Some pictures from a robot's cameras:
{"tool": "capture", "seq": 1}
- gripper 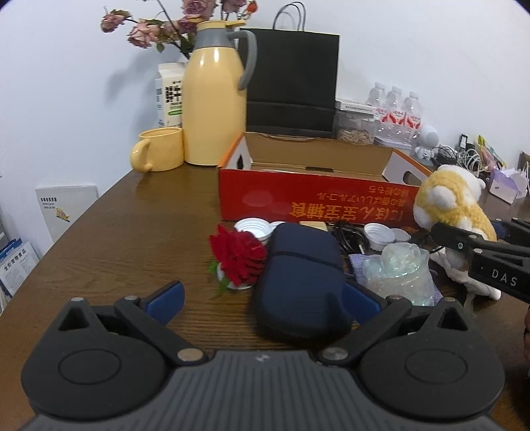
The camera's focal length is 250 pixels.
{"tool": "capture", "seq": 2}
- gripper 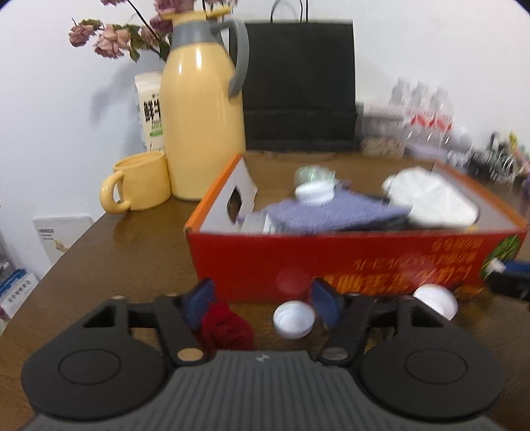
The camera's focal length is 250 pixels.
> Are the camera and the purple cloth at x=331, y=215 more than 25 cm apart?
no
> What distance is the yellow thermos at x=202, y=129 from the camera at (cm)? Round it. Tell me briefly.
Depth: 34 cm.
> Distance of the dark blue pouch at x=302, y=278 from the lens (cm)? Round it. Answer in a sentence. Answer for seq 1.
The depth is 18 cm.
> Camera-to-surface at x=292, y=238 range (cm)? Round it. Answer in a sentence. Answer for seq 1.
I'd estimate 23 cm.
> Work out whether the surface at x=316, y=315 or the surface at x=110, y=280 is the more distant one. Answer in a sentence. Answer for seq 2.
My answer is the surface at x=110, y=280.
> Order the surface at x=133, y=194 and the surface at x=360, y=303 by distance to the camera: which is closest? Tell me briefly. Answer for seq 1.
the surface at x=360, y=303
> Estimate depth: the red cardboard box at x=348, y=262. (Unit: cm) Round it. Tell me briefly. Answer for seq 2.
Depth: 16 cm.
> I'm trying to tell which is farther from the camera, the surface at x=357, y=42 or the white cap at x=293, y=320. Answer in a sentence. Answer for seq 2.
I'd go with the surface at x=357, y=42.
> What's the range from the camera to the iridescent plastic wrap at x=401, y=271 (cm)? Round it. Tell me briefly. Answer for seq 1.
16 cm, roughly.
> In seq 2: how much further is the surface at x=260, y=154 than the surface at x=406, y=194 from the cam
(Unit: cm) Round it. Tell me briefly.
13 cm, approximately.
